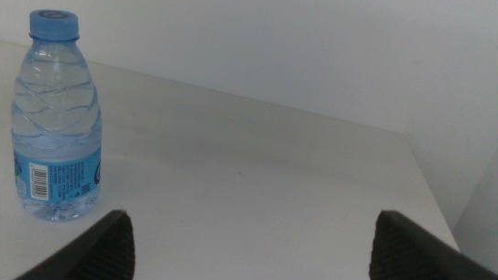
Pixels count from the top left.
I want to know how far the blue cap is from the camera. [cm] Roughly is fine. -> 28
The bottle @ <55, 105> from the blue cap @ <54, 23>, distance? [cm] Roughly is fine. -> 6
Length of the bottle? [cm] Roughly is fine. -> 17
